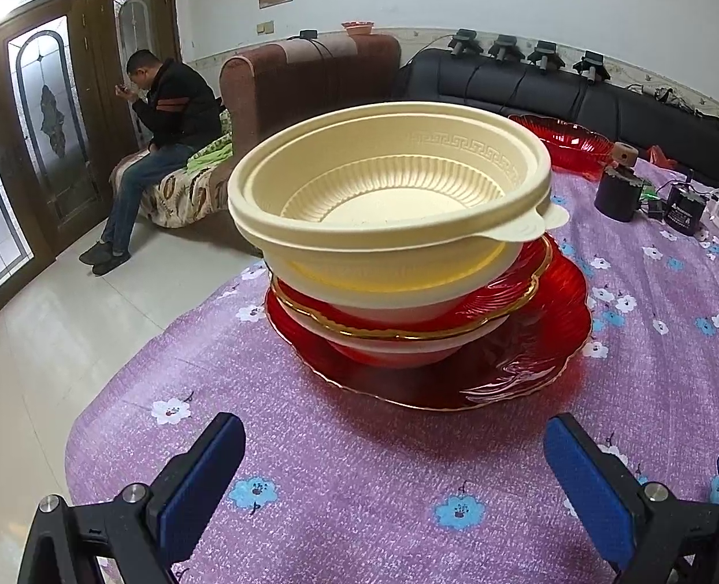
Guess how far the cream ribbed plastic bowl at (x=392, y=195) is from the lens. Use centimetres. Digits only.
21
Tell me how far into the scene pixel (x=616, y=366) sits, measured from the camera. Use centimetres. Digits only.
20
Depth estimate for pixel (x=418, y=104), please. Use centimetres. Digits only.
19
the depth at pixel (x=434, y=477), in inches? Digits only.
6
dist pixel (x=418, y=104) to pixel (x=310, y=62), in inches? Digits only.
50
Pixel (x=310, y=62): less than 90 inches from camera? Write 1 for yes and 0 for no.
1
